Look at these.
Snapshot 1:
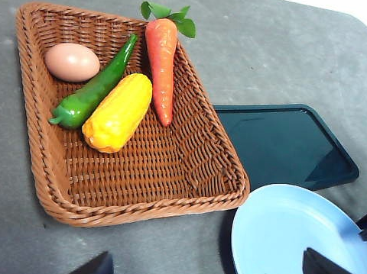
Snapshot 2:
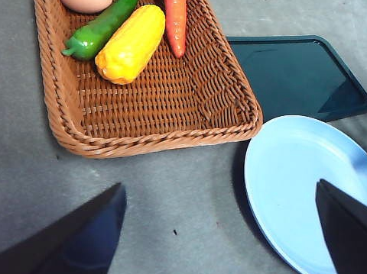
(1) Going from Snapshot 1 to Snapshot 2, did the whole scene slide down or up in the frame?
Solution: up
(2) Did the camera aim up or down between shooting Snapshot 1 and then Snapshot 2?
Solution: down
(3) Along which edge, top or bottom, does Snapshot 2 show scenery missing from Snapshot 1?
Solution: bottom
